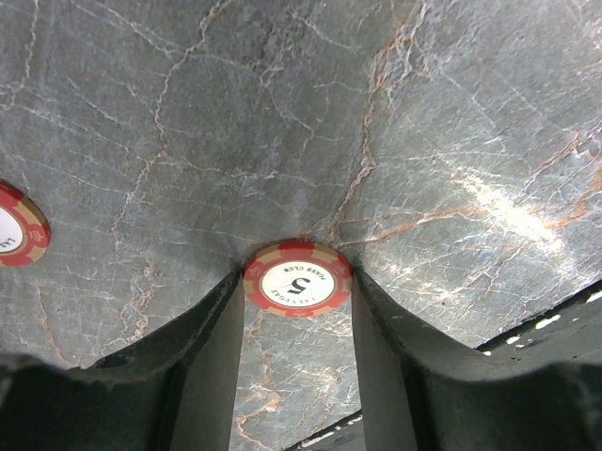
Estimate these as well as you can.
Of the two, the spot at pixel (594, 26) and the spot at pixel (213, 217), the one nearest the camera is the spot at pixel (594, 26).
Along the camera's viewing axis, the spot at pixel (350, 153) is 11.2 centimeters out.
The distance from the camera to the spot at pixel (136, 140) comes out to 10.9 centimeters.
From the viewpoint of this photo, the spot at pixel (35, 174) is 11.7 centimeters away.
